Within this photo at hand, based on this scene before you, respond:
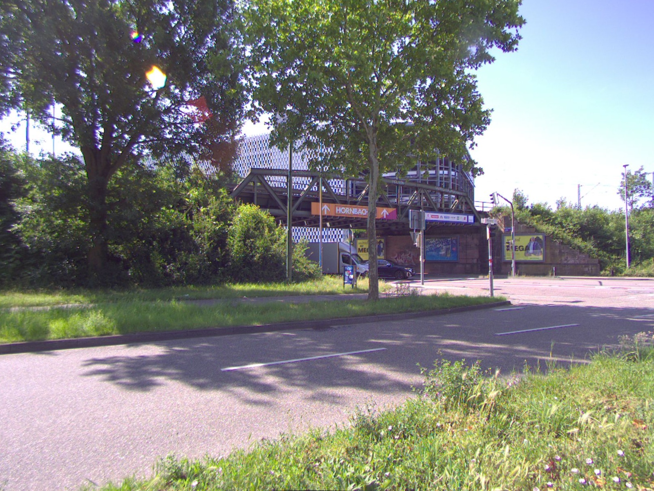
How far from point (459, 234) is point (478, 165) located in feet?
101

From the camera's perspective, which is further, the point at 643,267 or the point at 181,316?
the point at 643,267

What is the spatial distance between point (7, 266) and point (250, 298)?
10.8 meters

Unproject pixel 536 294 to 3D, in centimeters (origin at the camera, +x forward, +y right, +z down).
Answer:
(1849, 945, 213)

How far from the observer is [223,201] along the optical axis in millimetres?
24780

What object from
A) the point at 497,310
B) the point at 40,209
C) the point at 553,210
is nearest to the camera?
the point at 497,310

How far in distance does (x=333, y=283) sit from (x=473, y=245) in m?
28.8

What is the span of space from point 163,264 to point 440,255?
32957 millimetres

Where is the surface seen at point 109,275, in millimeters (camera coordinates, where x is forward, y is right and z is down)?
(18282, -10035, 1309)

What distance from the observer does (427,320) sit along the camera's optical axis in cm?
1032

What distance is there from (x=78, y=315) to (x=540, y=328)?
9.92 m

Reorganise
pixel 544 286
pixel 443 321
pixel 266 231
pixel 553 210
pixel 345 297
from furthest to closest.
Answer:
pixel 553 210, pixel 266 231, pixel 544 286, pixel 345 297, pixel 443 321

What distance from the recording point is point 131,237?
21.0m

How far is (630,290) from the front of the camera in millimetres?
20488

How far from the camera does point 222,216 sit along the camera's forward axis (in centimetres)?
2511

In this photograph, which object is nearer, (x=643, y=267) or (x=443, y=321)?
(x=443, y=321)

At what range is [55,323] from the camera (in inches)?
300

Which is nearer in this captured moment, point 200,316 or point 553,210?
point 200,316

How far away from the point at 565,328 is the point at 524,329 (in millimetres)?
906

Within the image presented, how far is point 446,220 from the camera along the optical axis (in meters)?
42.0

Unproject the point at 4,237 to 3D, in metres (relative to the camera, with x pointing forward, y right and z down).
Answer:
(18.11, -14.86, -0.36)

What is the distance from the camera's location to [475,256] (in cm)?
4423

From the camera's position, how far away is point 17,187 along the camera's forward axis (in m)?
20.2
